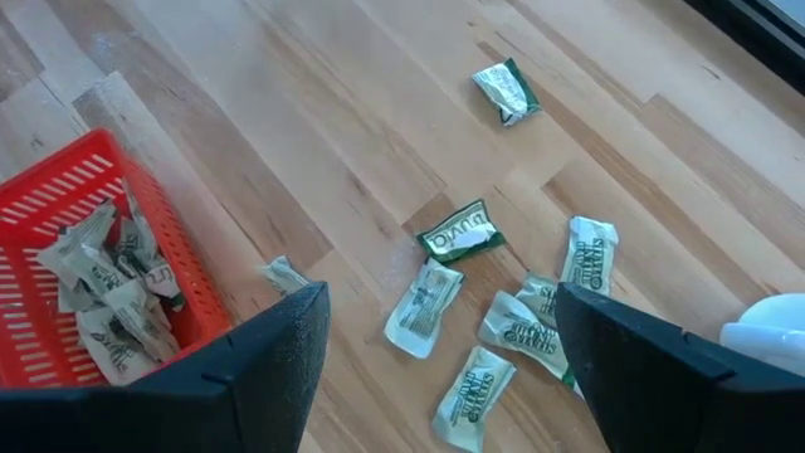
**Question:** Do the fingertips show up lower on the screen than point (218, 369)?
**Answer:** No.

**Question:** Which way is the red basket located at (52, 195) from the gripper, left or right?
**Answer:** Left.

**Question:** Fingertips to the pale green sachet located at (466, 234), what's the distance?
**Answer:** ~16.8 centimetres.

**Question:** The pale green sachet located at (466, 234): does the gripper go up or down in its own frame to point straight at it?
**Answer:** Down.

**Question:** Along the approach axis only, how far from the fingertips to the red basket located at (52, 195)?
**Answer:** ~16.0 centimetres.

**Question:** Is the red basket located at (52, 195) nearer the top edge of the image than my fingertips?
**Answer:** Yes.

